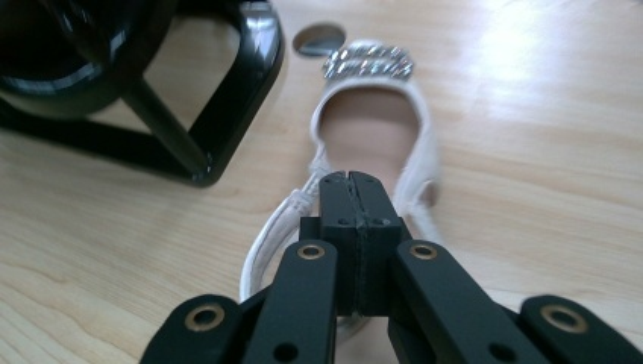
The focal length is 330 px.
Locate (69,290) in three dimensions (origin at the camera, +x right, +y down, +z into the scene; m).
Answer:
(-0.165, 0.071, 0.214)

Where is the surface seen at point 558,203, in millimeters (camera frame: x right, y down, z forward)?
(137, 13, 187)

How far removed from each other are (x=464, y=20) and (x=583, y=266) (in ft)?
0.70

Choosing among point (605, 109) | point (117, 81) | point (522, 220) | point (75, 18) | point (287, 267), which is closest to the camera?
point (287, 267)

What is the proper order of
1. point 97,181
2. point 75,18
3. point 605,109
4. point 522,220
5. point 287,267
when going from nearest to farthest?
point 287,267, point 75,18, point 522,220, point 605,109, point 97,181

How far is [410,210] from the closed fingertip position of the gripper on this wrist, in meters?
0.07

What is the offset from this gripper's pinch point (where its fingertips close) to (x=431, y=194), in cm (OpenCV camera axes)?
(5.6, 0.1, 8.1)

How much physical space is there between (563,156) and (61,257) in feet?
1.11

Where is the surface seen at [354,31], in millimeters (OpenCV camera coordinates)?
(30, -136, 298)

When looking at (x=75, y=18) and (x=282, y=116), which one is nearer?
(x=75, y=18)

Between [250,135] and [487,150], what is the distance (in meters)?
0.17

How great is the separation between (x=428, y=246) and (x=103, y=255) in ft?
0.75

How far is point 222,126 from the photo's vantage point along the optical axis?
248 millimetres

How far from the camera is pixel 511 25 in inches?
10.49

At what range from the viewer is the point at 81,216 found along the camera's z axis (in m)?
0.24

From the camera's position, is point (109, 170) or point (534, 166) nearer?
point (534, 166)

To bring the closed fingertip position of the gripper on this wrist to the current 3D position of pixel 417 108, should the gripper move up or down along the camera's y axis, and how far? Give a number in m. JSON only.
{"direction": "up", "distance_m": 0.050}

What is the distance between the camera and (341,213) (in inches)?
3.39

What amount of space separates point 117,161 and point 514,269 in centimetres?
28.0

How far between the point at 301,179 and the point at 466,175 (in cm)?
10.7

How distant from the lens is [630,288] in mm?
161

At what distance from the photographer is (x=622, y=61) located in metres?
0.23

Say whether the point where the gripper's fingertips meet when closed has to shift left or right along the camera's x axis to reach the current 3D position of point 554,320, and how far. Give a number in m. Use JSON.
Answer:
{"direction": "right", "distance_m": 0.030}

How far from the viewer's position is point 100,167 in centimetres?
26.6

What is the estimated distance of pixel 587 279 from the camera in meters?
0.17

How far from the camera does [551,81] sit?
0.760ft

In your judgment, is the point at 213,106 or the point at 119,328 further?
the point at 213,106
